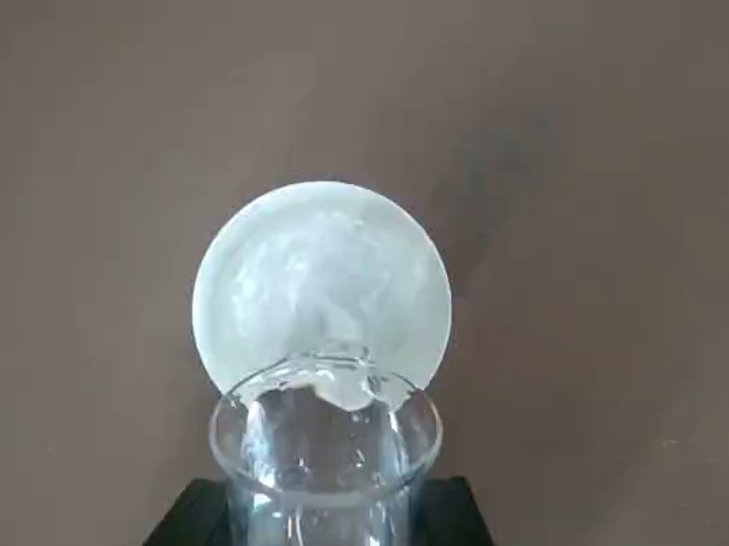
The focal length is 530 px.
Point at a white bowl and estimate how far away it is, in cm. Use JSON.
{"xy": [321, 263], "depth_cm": 25.5}
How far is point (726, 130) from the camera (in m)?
0.301
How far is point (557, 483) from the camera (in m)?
0.314
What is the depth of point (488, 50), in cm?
27.8
